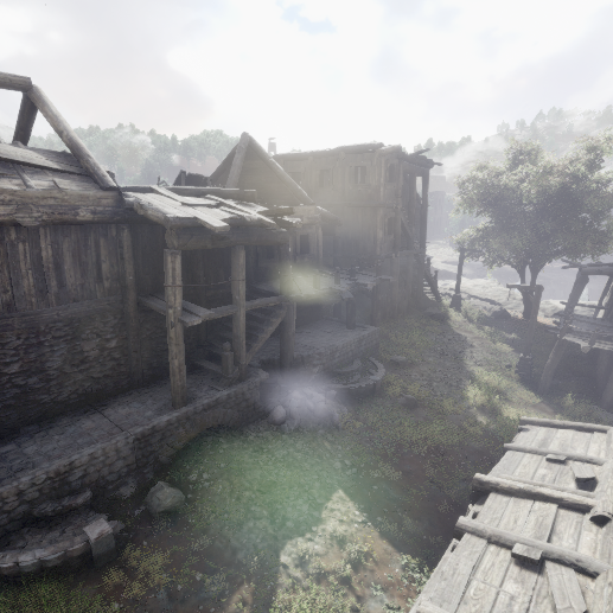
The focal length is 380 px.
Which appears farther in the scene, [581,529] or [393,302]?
[393,302]

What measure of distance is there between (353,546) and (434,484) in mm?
3740

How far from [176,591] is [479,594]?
567cm

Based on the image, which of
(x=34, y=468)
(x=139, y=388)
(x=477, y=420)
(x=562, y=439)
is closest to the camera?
(x=34, y=468)

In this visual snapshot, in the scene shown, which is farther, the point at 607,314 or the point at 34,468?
the point at 607,314

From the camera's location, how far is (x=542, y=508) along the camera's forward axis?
24.9ft

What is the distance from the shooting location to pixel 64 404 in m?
10.4

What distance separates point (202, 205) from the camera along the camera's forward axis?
440 inches

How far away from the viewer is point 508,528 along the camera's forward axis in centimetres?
712

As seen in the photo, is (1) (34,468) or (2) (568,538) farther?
(1) (34,468)

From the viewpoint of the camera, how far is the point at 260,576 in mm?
7753

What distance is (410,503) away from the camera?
34.3 feet

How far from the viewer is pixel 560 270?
61.3m

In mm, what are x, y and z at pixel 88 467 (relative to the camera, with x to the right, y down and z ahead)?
(-5057, 3755, 8520)

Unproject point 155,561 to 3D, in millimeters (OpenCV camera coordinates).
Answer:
(-3200, 5425, 7676)

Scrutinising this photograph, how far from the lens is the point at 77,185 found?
10.3 meters

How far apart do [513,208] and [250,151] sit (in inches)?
724

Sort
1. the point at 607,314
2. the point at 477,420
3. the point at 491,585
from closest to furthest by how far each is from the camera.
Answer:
1. the point at 491,585
2. the point at 477,420
3. the point at 607,314

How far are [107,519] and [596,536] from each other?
975 cm

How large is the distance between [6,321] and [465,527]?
1119cm

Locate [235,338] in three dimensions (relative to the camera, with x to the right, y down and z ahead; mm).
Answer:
(-2301, 1071, 12185)

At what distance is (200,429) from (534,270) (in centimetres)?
2872

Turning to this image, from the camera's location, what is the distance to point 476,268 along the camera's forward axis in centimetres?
6285
